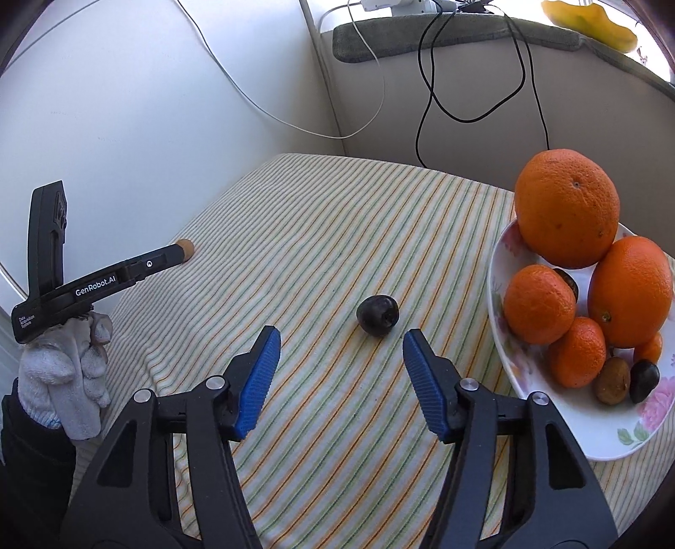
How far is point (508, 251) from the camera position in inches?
5.18

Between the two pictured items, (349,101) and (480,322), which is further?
(349,101)

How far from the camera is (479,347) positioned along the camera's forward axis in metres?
0.128

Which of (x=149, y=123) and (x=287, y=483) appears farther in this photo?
(x=149, y=123)

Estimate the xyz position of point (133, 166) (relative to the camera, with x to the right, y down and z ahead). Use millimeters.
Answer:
(-251, -123, 224)

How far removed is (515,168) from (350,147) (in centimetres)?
33.5

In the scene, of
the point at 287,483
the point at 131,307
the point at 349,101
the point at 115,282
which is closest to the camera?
the point at 287,483

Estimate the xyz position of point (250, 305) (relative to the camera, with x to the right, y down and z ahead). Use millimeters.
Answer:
(-69, 29, 193)

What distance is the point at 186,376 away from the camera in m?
0.157

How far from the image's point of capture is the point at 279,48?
1.021 feet

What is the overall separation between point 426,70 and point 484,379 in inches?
15.51

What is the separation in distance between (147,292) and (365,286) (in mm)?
247

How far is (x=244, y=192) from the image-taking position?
31.9cm

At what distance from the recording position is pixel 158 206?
0.896 feet

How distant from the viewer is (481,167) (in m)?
0.371

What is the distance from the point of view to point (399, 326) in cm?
15.1

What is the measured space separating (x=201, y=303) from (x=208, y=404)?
0.165 meters

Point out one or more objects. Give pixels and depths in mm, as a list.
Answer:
- white flowered bowl (504,338): 99 mm
- small dark plum (377,314): 141 mm
